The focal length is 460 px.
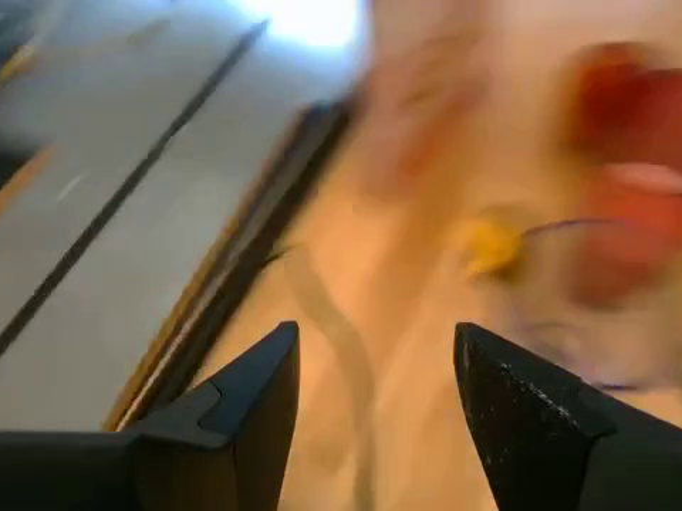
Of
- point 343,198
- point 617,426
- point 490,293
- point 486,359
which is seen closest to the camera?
point 617,426

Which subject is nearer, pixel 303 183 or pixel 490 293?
pixel 490 293

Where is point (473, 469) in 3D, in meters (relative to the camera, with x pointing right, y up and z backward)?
(0.092, -0.149, -0.318)

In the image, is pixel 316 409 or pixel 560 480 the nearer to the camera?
pixel 560 480

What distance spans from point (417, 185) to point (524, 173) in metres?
0.102

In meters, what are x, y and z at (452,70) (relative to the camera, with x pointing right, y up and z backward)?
(0.105, 0.175, -0.436)

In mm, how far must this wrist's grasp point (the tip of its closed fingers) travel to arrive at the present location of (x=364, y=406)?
264

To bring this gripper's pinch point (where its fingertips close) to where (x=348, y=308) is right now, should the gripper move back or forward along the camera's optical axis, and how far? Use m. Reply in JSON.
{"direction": "forward", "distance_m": 0.293}

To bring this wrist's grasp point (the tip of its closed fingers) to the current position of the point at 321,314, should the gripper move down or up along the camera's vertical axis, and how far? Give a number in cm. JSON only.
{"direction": "down", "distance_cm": 3.2}

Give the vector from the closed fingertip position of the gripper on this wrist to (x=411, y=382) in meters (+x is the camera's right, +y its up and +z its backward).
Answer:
(0.046, -0.079, -0.248)

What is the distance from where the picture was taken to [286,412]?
0.288 ft

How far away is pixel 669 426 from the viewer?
62 millimetres

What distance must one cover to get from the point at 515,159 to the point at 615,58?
11.4 centimetres

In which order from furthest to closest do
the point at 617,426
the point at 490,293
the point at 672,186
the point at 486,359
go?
the point at 490,293, the point at 672,186, the point at 486,359, the point at 617,426

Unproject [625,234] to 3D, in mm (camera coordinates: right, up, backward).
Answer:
(202, 15, -326)

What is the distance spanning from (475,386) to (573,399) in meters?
0.027

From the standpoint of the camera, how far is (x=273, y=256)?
44.2 cm

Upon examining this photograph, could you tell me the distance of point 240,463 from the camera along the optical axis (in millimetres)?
62

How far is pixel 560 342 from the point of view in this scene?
35.1 cm

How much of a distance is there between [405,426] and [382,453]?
0.026 meters

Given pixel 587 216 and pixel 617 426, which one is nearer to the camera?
pixel 617 426

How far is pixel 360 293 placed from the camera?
40.9 centimetres

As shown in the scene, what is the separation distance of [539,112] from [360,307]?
27.8 cm

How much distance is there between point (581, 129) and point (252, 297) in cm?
33.5

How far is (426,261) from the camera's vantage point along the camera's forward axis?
412 millimetres

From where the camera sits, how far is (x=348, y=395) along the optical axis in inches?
14.27

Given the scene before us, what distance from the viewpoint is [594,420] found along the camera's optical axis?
0.062 metres
